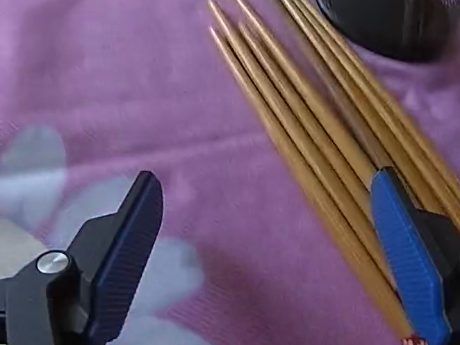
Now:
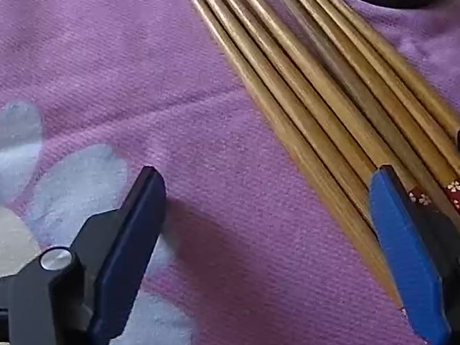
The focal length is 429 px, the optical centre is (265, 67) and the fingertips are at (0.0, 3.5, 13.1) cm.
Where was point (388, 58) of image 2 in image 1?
[394, 109]
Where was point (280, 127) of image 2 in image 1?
[297, 170]
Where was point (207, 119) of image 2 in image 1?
[229, 159]
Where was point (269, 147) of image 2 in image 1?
[287, 189]
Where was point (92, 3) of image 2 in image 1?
[116, 32]
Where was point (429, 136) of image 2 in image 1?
[430, 186]
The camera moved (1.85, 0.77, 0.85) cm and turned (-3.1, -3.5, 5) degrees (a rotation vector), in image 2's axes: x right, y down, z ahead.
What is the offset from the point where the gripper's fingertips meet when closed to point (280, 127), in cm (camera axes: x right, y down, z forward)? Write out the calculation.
In image 1: (297, 170)
Lens distortion: small
Corrected for the turn = (297, 170) rotated by (3.1, 3.5, -5) degrees = (331, 142)
Shift in x = 331 - 280 = 51 px
Pixels from centre = 331 - 265 = 66 px
Depth = (focal length * move right - pixels from centre * move ahead) / shift = (429 * 1.85 - 66 * 0.85) / 51 = (793.65 - 56.1) / 51 = 737.55 / 51 = 14.5 cm
Right of the camera = (x - centre x) * depth / focal length = (280 - 265) * 14.5 / 429 = 0.5 cm
Down from the camera = (y - centre y) * depth / focal length = (127 - 67) * 14.5 / 429 = 2.0 cm
Offset = (right, down, depth) - fingertips = (0.5, 2.0, 14.5) - (0.0, 3.5, 13.1) = (0.5, -1.5, 1.4) cm
Between the fingers? no
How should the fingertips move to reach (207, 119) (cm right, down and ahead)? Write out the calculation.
In image 1: (229, 159)
Lens distortion: small
Corrected for the turn = (229, 159) rotated by (3.1, 3.5, -5) degrees = (263, 136)
Shift in x = 263 - 207 = 56 px
Pixels from centre = 263 - 265 = -2 px
Depth = (focal length * move right - pixels from centre * move ahead) / shift = (429 * 1.85 - (-2) * 0.85) / 56 = (793.65 - (-1.7)) / 56 = 795.35 / 56 = 14.2 cm
Right of the camera = (x - centre x) * depth / focal length = (207 - 265) * 14.2 / 429 = -1.9 cm
Down from the camera = (y - centre y) * depth / focal length = (119 - 67) * 14.2 / 429 = 1.7 cm
Offset = (right, down, depth) - fingertips = (-1.9, 1.7, 14.2) - (0.0, 3.5, 13.1) = (-1.9, -1.8, 1.1) cm
Between the fingers? no
